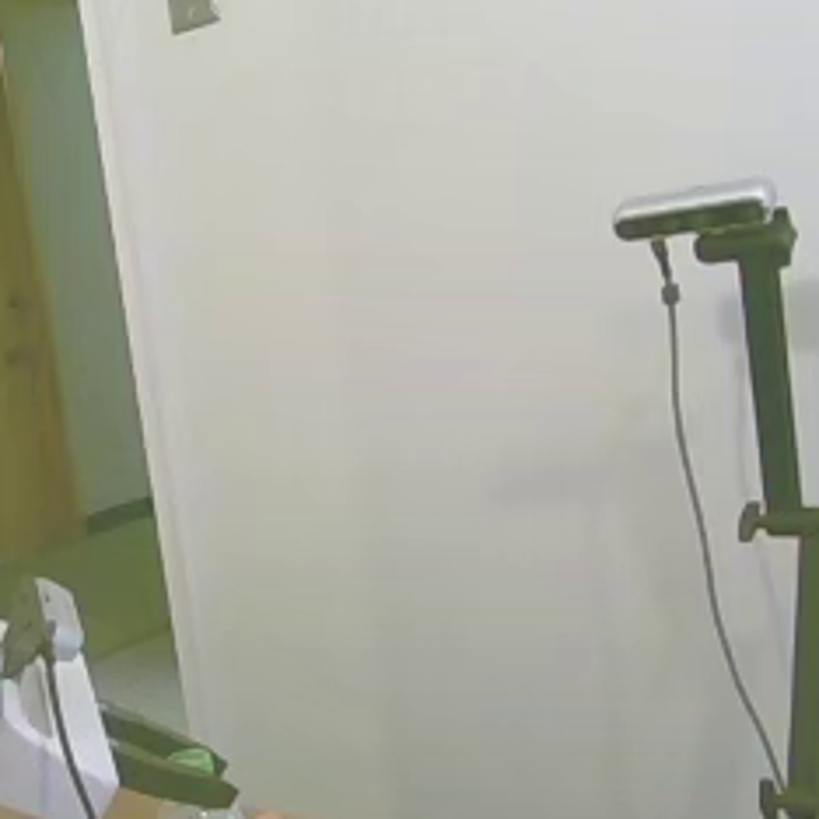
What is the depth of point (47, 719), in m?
0.797
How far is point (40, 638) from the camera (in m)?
0.916
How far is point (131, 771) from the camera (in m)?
0.836
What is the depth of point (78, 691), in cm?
86.2
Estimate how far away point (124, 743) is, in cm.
84.0
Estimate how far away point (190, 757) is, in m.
0.891
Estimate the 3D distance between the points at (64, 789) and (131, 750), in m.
0.087
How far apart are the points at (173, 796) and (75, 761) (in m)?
0.116
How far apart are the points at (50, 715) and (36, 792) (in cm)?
6.4
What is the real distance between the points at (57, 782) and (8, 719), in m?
0.044
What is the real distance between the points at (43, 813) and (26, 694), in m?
0.091
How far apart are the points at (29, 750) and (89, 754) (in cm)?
4.4
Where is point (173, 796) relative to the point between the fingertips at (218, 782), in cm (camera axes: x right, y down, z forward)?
-2.7, 0.5, -3.3
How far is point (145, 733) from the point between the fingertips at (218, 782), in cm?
5.8
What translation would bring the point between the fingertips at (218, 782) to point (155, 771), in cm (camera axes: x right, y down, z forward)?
-3.7, -1.2, -4.6
